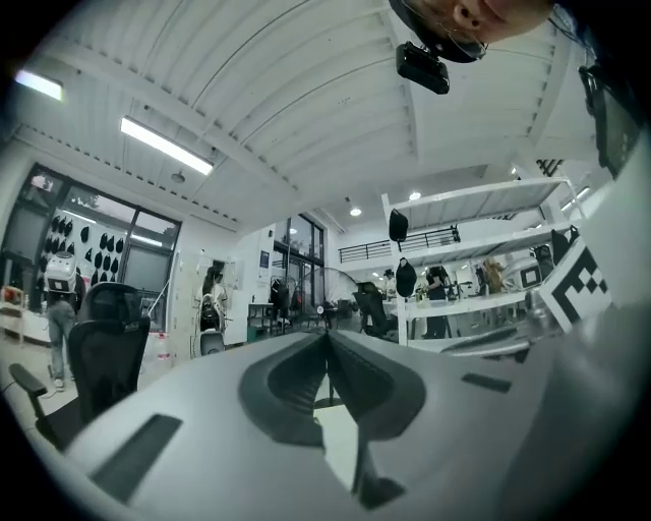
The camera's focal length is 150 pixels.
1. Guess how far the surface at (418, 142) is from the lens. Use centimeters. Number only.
129.4
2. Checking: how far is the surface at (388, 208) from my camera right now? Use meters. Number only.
1.175
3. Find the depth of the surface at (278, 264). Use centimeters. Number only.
482.0
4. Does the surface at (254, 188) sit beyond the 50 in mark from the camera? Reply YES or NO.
YES
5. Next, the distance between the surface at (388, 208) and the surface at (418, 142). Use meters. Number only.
1.002
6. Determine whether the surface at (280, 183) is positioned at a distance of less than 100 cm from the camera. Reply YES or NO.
NO
